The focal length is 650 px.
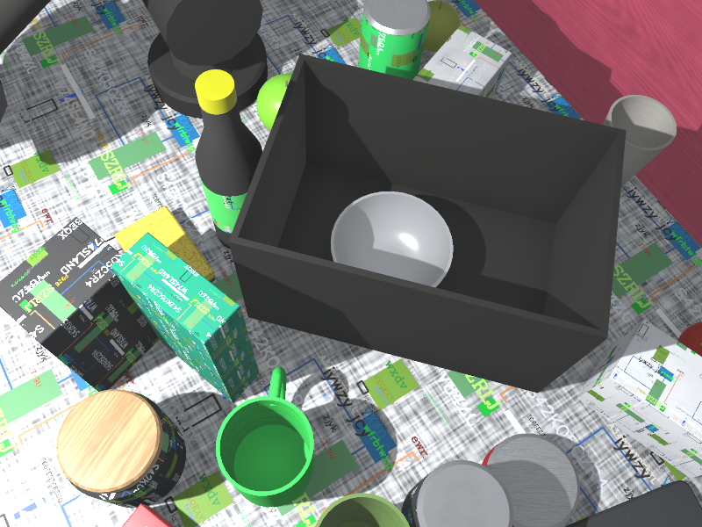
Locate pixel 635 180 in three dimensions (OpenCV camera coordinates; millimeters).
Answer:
(332, -97, 762)

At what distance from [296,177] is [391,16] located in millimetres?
202

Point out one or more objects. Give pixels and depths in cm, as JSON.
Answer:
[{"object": "can", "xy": [393, 36], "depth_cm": 69.9}, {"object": "box", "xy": [189, 315], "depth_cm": 47.0}, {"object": "bowl", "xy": [394, 238], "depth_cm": 70.4}, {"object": "mug", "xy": [267, 447], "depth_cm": 61.0}]

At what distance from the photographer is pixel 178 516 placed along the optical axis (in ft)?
1.917

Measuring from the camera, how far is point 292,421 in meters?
0.578

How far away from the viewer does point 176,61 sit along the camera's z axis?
2.417 feet

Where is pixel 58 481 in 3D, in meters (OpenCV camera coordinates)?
(-0.265, 0.197, 0.591)

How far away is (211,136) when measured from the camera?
0.539 metres

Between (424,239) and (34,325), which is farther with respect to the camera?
(424,239)

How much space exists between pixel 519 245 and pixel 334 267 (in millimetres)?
286

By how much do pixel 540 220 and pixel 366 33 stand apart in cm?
28.2

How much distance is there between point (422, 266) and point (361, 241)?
0.070 metres

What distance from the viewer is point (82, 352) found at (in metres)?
0.541

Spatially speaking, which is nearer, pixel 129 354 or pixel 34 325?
pixel 34 325

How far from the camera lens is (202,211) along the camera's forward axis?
0.716 m

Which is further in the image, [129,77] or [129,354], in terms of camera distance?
[129,77]

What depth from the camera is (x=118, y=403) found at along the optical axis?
0.520 metres

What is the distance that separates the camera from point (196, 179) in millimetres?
732
